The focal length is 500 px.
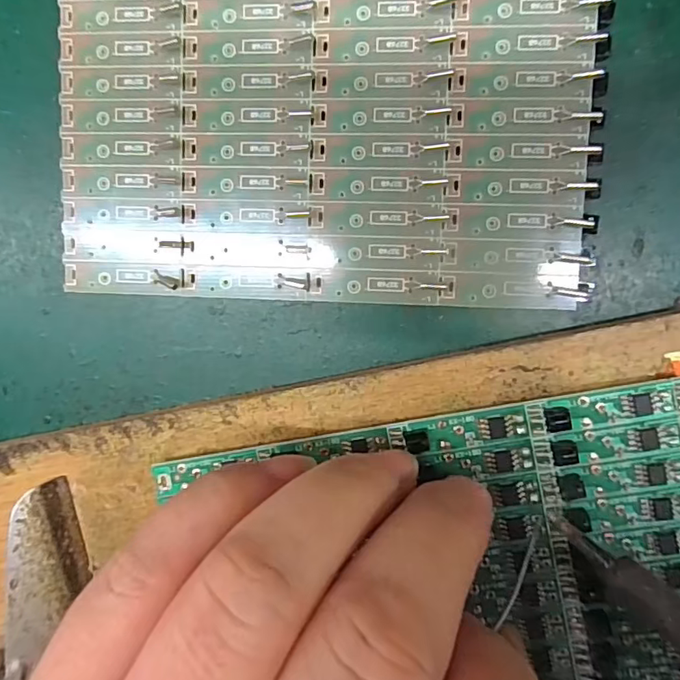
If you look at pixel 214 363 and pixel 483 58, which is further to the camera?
pixel 214 363

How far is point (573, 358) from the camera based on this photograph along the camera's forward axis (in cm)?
12.0

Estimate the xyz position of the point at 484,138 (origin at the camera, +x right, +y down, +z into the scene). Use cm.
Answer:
(3.4, -4.7, 11.3)

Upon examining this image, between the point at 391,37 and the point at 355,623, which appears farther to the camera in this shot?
the point at 391,37

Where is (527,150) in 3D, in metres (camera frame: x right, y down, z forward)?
(0.043, -0.044, 0.113)

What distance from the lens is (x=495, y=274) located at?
4.66 inches

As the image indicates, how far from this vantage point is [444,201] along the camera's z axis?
4.59 inches

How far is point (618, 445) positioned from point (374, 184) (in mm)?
81

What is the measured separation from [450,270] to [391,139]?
0.03 metres

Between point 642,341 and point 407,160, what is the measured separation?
0.07 meters

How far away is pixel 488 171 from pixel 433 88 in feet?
0.08

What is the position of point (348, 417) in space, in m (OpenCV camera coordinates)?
(0.002, 0.019, 0.126)

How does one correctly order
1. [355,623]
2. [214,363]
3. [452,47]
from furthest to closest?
[214,363] → [452,47] → [355,623]

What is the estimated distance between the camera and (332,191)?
0.12 metres

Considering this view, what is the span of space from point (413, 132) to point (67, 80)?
0.09 metres

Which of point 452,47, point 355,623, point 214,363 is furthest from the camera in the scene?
point 214,363

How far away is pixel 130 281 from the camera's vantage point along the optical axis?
0.12 m

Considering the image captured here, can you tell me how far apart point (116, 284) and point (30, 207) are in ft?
0.11

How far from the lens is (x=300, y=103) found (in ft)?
0.37

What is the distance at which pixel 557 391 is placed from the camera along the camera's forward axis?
0.12 meters

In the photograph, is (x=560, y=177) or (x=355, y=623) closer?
(x=355, y=623)

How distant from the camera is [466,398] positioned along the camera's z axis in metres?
0.12

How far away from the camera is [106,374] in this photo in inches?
5.26
